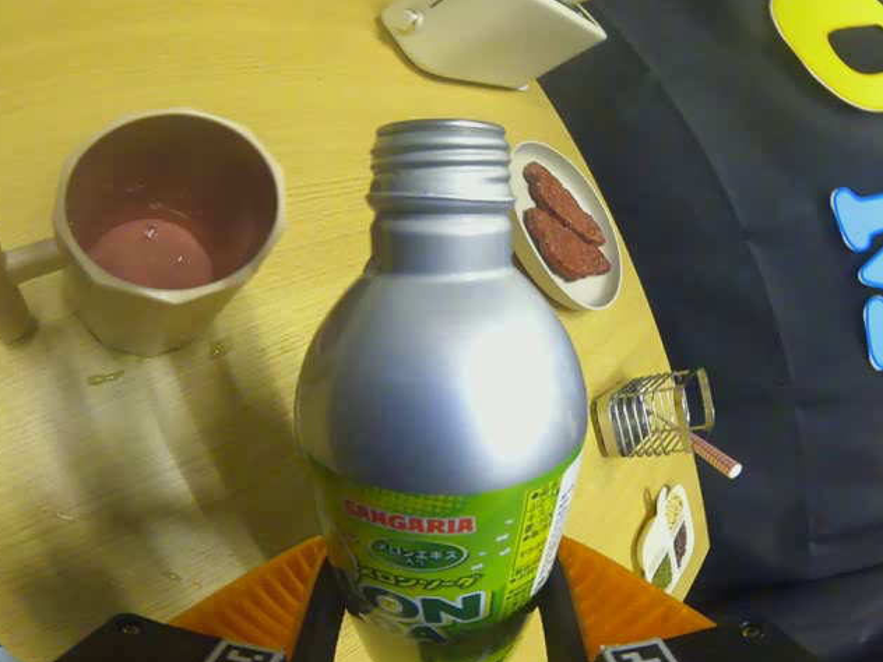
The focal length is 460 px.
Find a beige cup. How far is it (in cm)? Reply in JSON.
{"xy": [173, 201], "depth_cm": 19.0}
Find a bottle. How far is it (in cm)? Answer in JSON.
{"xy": [440, 394], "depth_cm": 7.4}
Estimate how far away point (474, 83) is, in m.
0.47
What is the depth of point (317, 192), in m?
0.29
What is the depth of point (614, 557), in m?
0.43
